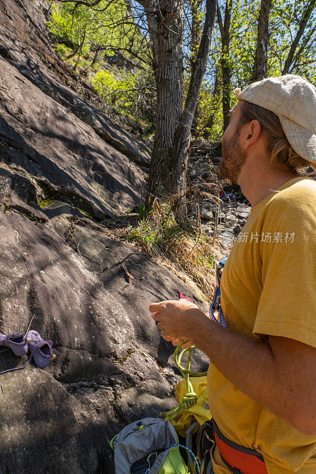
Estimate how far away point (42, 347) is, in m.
1.968
